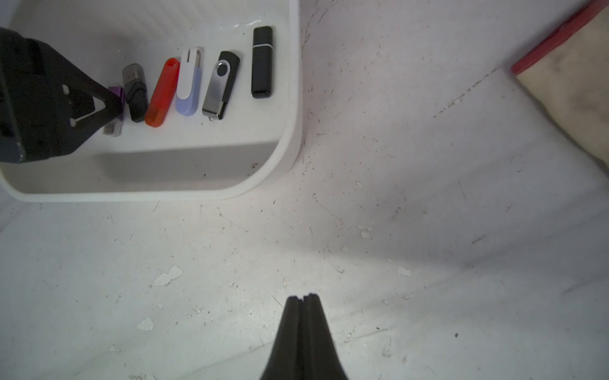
Give an estimate of the distance between point <386, 328> and point <504, 233>. Give it in centimeters. -> 10.2 cm
Distance of point <98, 47> from camera < 10 cm? Reply YES or NO. -> NO
Looking at this photo, what's the depth of point <386, 328>? Give it in centimeters. -> 15.7 cm
Using depth, how far is point <525, 215> from point <542, 296>? Give it in centimeters. -> 5.0 cm
How far does the camera sit from point <464, 332>? Give it in centimeters. -> 14.7 cm
